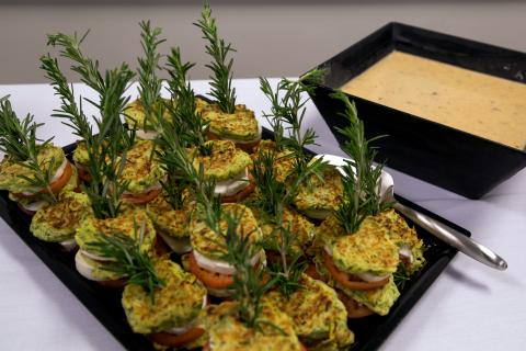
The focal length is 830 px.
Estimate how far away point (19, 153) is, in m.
0.715
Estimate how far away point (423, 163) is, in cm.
81.9
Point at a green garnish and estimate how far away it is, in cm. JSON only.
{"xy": [106, 125], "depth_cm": 63.9}
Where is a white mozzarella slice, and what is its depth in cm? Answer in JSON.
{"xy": [219, 263], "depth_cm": 61.4}
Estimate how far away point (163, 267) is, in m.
0.622
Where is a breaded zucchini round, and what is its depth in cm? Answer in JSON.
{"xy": [164, 302], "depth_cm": 59.4}
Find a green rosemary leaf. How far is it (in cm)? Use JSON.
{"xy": [358, 172], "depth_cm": 64.5}
